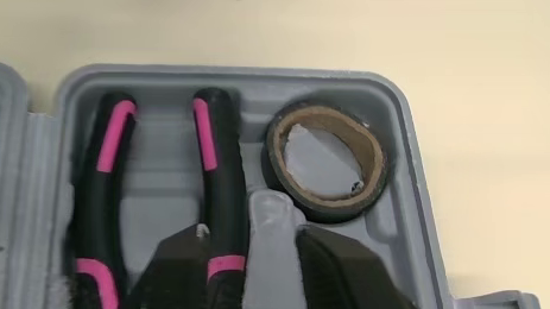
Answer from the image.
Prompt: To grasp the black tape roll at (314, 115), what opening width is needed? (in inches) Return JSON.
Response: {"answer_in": 1.7}

